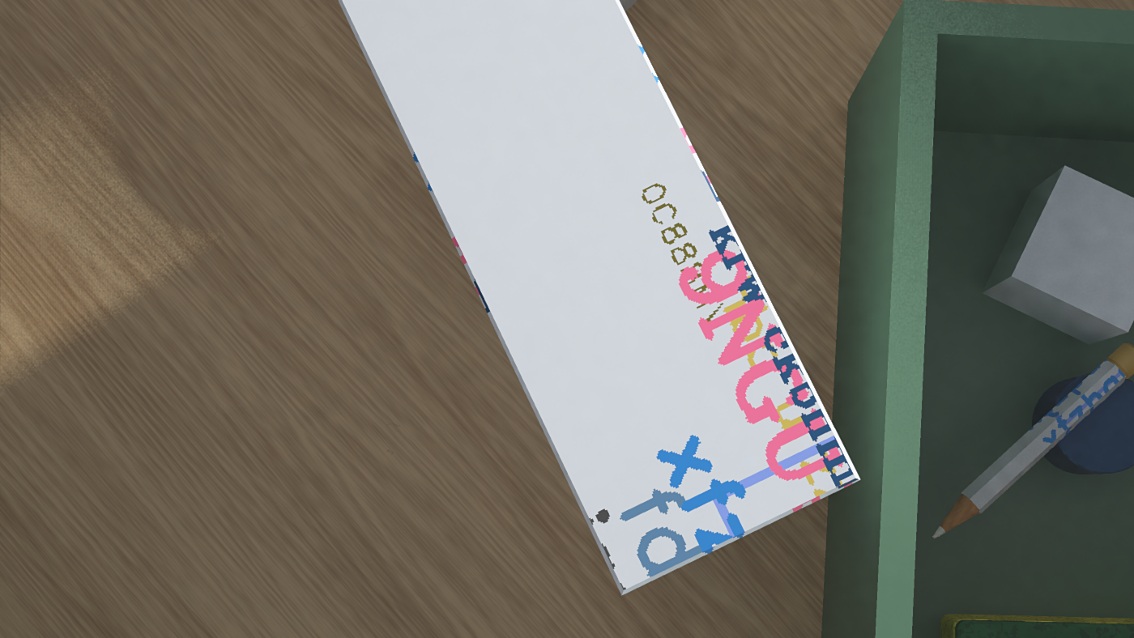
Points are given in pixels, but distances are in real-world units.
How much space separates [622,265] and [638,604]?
0.277 metres

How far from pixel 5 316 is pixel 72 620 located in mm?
120

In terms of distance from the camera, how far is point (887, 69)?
0.476 meters

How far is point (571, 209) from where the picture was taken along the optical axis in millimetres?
304

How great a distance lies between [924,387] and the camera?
553 mm

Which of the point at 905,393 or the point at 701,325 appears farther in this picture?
the point at 905,393

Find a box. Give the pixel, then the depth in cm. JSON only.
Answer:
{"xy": [606, 272], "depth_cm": 30.2}

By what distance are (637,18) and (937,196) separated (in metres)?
0.135

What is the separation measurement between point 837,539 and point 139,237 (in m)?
0.289

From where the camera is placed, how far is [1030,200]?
0.551m

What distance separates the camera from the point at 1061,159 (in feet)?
1.840

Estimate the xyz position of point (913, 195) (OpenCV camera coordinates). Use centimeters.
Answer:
(10.4, -3.7, 44.4)

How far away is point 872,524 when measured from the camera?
1.467 feet

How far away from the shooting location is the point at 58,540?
564mm

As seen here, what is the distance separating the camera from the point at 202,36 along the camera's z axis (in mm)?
585

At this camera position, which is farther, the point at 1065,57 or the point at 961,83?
the point at 961,83

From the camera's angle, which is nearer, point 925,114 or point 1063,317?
point 925,114

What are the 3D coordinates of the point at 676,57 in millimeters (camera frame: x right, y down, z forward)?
(43, -102, 575)

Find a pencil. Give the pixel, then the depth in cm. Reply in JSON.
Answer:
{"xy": [1042, 437], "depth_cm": 51.3}
